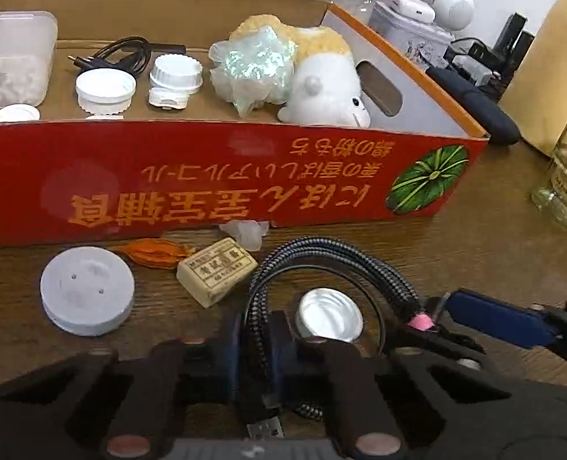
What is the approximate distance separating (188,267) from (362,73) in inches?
9.71

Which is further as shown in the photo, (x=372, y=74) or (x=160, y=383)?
(x=372, y=74)

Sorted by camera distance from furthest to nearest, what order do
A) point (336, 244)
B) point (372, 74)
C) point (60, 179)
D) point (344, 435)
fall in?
point (372, 74) > point (336, 244) > point (60, 179) > point (344, 435)

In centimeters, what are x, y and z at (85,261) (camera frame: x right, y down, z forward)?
(-8.4, 1.4, 16.8)

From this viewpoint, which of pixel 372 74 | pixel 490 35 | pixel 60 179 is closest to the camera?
pixel 60 179

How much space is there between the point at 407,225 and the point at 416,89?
10.6cm

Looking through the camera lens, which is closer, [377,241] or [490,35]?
[377,241]

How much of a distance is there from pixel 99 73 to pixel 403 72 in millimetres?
225

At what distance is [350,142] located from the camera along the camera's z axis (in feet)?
0.638

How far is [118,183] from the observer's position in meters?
0.161

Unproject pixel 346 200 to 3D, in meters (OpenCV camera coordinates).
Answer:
(0.035, -0.016, 0.233)

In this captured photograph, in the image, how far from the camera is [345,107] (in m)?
0.289

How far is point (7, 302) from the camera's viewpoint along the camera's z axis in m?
0.150

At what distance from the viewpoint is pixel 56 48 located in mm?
292

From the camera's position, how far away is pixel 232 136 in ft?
0.543

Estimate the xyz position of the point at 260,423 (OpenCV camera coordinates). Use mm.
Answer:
(-8, 70, 142)

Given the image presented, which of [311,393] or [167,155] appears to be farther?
[167,155]

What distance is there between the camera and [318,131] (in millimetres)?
181

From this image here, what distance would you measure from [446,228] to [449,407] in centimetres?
23.8

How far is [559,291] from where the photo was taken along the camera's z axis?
284mm

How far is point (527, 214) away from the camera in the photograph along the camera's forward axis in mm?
350

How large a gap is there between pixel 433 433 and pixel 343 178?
0.161 meters

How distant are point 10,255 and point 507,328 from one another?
237mm
